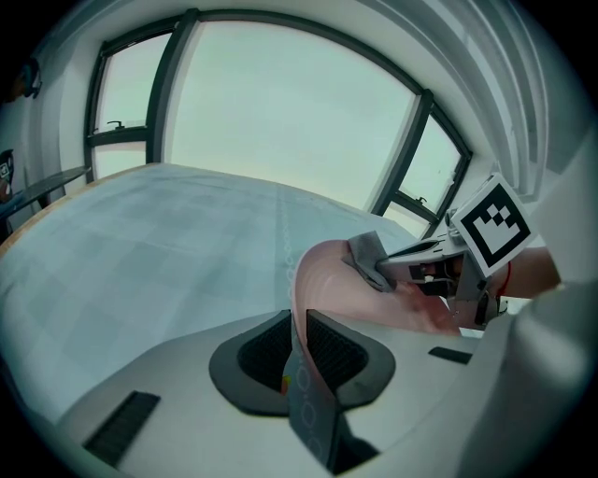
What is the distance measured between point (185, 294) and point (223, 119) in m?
0.970

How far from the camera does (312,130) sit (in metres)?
0.718

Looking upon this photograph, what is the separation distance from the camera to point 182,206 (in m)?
0.216

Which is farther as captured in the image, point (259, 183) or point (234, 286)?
point (259, 183)

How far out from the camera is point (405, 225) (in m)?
1.209

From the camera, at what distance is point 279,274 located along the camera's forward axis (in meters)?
0.166

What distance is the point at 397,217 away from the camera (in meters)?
1.148

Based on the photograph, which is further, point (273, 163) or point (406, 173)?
point (406, 173)

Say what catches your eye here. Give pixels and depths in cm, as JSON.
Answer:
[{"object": "plate", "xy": [321, 279], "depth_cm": 16.0}]

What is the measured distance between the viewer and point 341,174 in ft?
2.906

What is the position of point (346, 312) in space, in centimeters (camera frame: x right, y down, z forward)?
(5.3, 8.2, 14.3)

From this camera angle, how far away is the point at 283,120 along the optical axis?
26.48 inches

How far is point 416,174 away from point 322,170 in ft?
2.747

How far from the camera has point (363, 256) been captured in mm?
204

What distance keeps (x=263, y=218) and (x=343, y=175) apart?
2.714ft

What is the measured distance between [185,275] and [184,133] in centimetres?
103.9

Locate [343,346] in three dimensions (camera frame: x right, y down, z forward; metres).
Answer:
(0.024, 0.059, 0.064)

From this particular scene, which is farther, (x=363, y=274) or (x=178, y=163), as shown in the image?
(x=178, y=163)
